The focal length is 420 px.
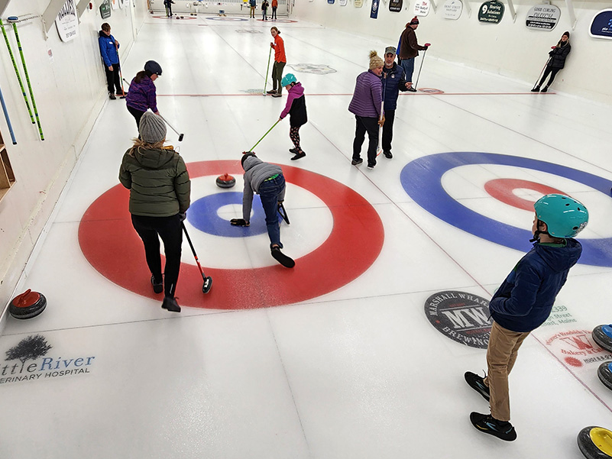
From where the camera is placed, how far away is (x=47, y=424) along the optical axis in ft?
8.85

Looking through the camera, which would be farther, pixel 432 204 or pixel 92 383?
pixel 432 204

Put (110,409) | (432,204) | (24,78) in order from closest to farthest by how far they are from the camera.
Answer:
1. (110,409)
2. (24,78)
3. (432,204)

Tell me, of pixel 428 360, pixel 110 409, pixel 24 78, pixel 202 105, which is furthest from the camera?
pixel 202 105

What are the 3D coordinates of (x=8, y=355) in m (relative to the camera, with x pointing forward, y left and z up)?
(3.18, 2.19, -0.93)

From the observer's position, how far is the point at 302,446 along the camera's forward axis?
267 cm

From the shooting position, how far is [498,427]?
271 cm

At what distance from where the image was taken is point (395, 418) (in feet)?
9.41

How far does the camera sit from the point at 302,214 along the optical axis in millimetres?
5342

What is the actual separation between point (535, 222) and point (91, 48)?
9175 mm

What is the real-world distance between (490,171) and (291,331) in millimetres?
5174

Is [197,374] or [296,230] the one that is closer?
[197,374]

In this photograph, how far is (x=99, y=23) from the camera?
9791mm

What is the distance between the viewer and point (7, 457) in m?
2.51

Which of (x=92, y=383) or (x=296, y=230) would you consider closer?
(x=92, y=383)

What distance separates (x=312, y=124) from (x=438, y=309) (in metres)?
6.05

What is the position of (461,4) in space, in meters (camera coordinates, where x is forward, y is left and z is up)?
(17.72, -6.62, 9.60)

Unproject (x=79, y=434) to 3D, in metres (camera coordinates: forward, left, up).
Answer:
(2.65, 1.39, -1.26)

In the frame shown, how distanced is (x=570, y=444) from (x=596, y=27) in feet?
46.3

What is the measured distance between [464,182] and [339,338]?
4.20 meters

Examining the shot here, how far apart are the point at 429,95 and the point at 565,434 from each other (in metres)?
11.0

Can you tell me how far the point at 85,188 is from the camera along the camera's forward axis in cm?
569

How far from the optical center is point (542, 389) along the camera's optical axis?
10.3ft
